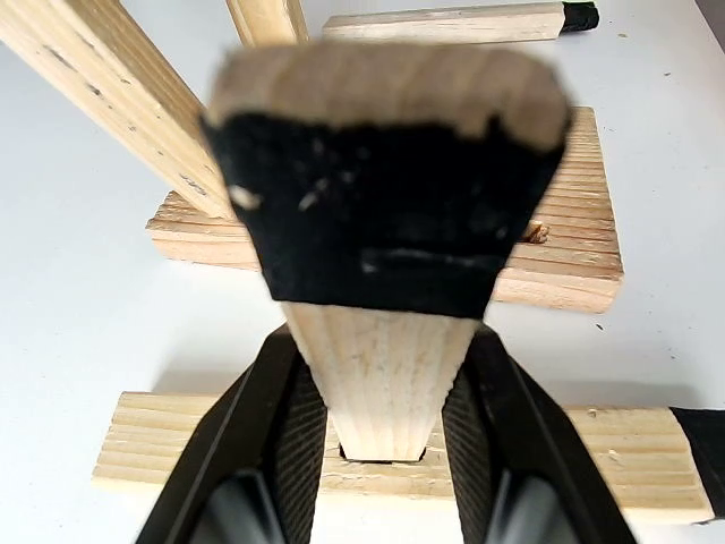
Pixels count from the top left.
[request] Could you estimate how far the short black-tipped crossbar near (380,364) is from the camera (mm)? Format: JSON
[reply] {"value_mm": 59}
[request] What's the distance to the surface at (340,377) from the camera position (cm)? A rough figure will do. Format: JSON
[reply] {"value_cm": 6}
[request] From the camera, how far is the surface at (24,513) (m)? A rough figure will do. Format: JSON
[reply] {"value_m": 0.13}
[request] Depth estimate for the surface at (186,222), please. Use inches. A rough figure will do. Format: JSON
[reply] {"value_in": 7}
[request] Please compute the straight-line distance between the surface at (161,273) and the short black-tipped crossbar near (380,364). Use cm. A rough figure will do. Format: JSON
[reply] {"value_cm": 17}
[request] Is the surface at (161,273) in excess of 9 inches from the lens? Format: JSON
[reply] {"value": false}
